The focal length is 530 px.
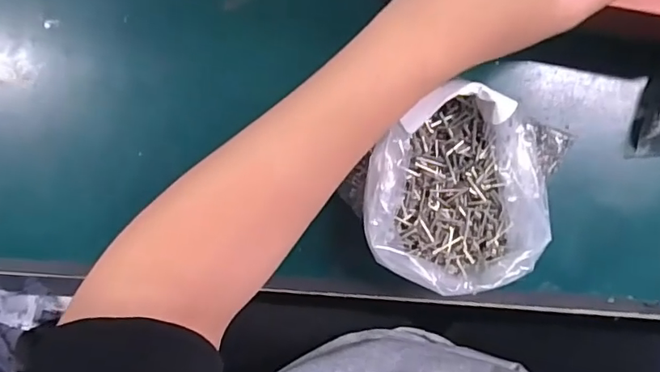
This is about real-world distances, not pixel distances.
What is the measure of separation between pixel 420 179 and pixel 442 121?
0.035m

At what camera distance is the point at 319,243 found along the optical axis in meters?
0.344

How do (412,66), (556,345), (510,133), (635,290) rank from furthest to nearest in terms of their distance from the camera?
1. (556,345)
2. (635,290)
3. (510,133)
4. (412,66)

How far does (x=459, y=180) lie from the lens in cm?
30.5

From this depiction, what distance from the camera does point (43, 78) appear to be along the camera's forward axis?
364 millimetres

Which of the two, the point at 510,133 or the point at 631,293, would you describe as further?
the point at 631,293

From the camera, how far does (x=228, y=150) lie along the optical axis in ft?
0.904

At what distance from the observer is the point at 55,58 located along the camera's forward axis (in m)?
0.366

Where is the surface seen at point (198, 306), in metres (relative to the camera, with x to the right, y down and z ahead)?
(-0.069, 0.063, 0.277)

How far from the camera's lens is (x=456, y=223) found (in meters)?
0.304

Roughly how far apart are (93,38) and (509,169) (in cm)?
28.6

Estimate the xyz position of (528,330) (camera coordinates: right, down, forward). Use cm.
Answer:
(20.1, 14.6, 53.8)

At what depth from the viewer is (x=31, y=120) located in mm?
366

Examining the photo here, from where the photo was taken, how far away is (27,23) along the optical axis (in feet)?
1.189

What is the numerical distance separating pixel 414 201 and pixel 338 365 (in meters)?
0.136

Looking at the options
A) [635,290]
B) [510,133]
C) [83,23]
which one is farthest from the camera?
[83,23]

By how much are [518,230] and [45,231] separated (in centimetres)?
31.6

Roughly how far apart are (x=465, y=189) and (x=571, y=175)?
3.19 inches

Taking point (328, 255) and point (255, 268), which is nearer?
point (255, 268)

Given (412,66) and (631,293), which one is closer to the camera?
(412,66)

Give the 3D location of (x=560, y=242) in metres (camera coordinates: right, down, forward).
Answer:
(0.146, 0.036, 0.336)

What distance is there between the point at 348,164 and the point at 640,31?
0.186 m

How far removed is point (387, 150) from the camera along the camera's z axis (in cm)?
28.9
